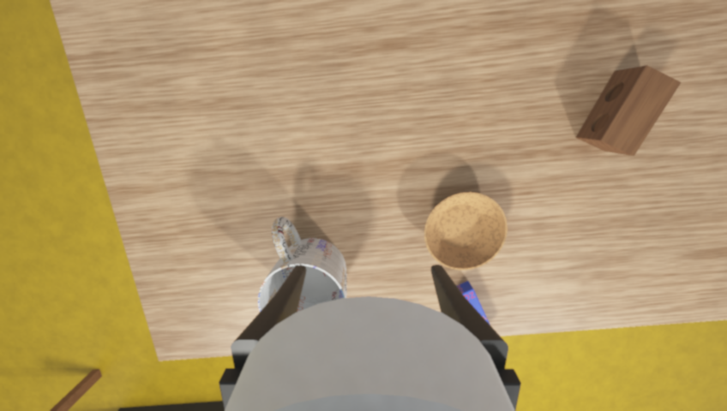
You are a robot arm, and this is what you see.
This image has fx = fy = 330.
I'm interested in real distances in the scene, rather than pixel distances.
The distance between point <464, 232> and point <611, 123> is 15.8 centimetres.
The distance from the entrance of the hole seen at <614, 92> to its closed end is 0.5 centimetres.
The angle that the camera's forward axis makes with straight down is 15 deg.
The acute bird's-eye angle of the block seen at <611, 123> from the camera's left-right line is 67 deg.
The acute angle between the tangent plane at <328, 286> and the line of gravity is 90 deg.
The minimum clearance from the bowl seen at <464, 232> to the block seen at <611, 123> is 9.9 centimetres.
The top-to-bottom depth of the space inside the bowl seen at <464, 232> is 1.9 centimetres.
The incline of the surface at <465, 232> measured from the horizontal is 0 deg.
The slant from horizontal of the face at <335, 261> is 87 deg.
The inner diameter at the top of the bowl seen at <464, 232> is 7.7 centimetres.
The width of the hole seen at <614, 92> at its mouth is 1.8 centimetres.
